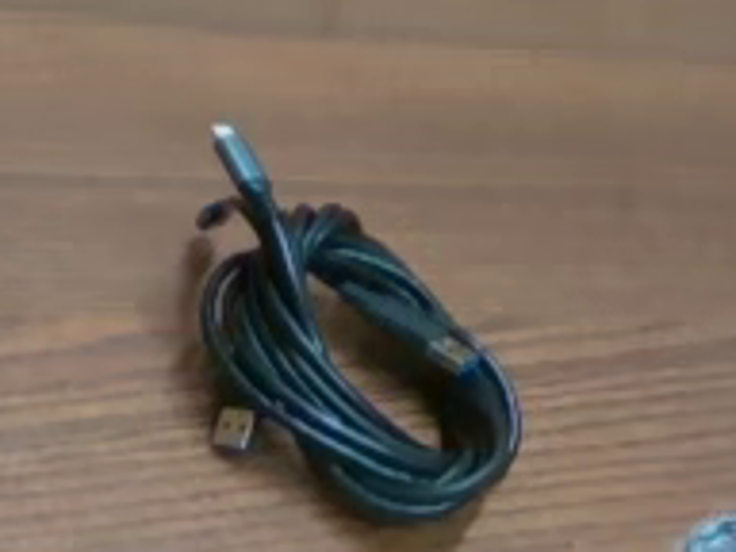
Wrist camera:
- distance camera to point (653, 228): 58.1 centimetres
- camera-nearest of point (147, 262) and point (239, 21): point (147, 262)
- depth to point (358, 178): 54.8 centimetres
- point (1, 496) z distance from camera: 33.2 centimetres
- 3D distance between point (132, 527) and point (239, 21): 37.7 centimetres
- estimated depth of point (132, 527): 33.9 centimetres
